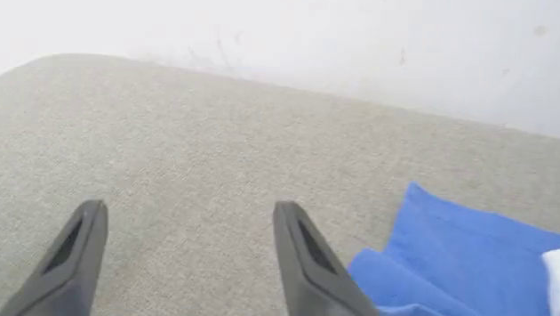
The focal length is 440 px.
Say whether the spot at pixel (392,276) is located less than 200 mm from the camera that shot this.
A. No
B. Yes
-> A
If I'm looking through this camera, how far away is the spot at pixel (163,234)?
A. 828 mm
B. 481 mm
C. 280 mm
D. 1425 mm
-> C
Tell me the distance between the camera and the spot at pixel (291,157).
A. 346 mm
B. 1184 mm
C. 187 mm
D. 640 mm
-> A
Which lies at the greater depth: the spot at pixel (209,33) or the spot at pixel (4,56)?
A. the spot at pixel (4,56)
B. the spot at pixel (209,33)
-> A
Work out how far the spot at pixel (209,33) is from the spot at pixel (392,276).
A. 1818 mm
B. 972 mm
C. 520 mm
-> C
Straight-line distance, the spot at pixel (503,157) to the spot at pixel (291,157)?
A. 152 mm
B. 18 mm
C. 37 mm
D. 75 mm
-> A
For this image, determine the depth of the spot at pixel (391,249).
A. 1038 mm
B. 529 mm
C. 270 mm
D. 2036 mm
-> C
